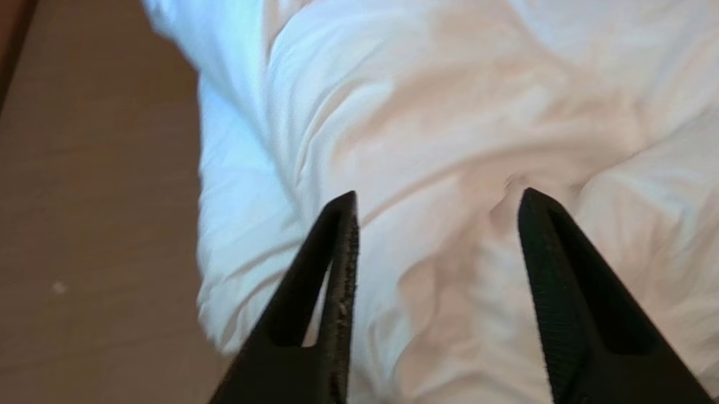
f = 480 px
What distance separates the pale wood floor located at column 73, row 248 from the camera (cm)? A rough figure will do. About 112 centimetres.
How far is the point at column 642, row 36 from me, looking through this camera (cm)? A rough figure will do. Roughly 54 centimetres from the viewpoint.
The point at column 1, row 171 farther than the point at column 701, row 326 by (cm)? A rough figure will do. Something like 92 centimetres.
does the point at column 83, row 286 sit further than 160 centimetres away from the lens nope
